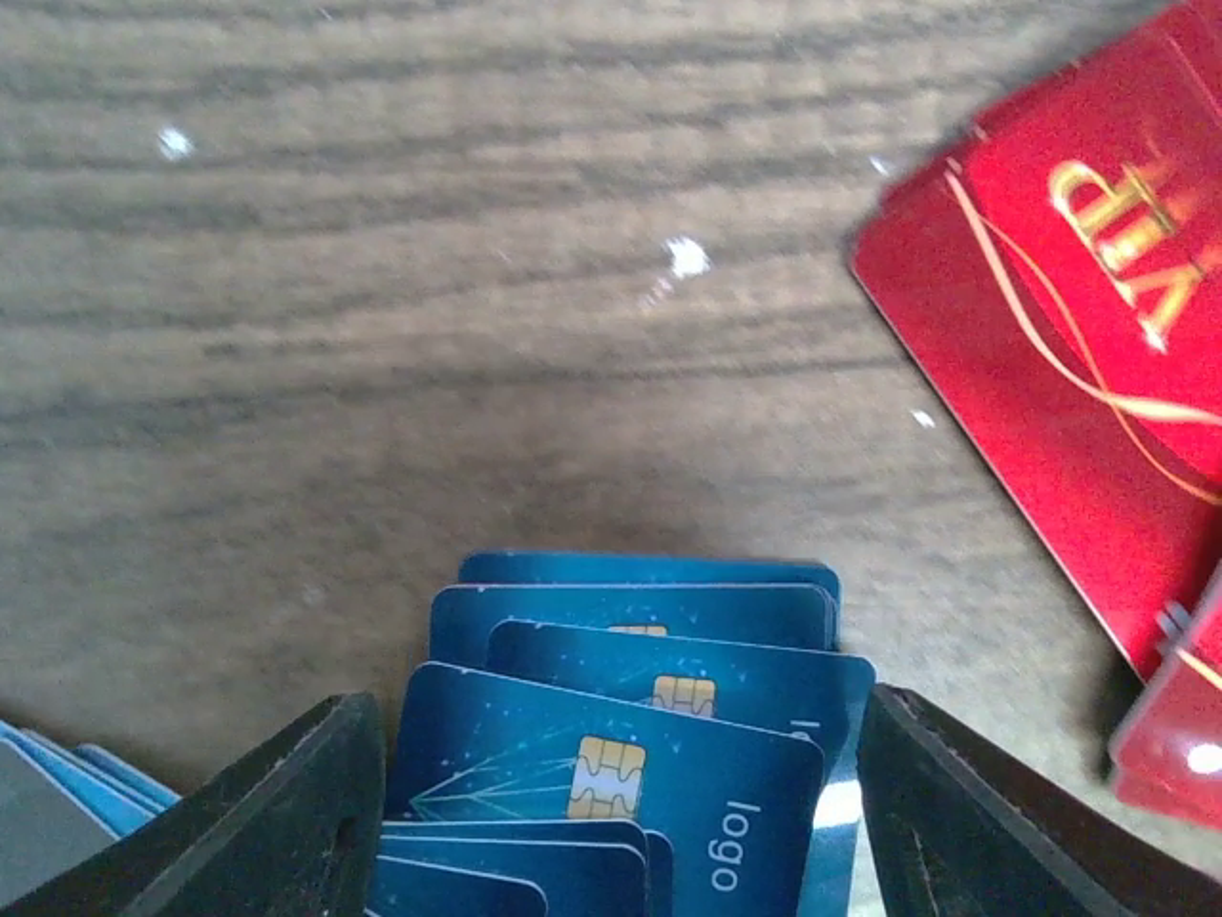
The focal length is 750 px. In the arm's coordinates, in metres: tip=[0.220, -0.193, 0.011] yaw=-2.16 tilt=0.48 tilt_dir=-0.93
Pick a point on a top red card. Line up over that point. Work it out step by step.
Top red card: pixel (1041, 268)
Spot straight below the gripper: (623, 737)
Offset right in the image: about 0.061 m
Offset up in the image: about 0.063 m
Image right, in the arm's axes = (cos(yaw), sin(yaw)) = (cos(-2.16), sin(-2.16)) = (-0.556, -0.831)
Image up, in the arm's axes = (-sin(yaw), cos(yaw)) = (0.831, -0.556)
Move = offset right * image right + offset up * image up = 0.061 * (-0.556, -0.831) + 0.063 * (0.831, -0.556) = (0.018, -0.086) m
Goal = tip + move = (0.220, -0.193) + (0.018, -0.086) = (0.238, -0.279) m
Length of the move = sqrt(0.018^2 + (-0.086)^2) = 0.088 m
Already lined up (within 0.02 m)? 0.088 >= 0.02, so no
